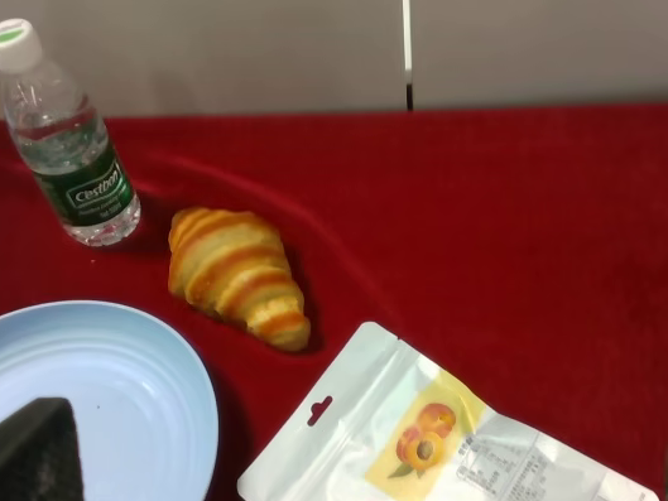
Which one's nearer, point 71,81 or point 270,92?
point 71,81
Which one's nearer, point 610,408 or point 539,192?
point 610,408
Which one's nearer, point 371,261 or point 667,400?
point 667,400
How far does the camera sit from point 546,357? (in meters)
0.486 meters
In three-dimensional space, how far apart are point 539,192 and point 667,400? (in meters)
0.187 meters
Measure how far point 610,408 and point 546,357 are from each other. (in meters)
0.049 meters
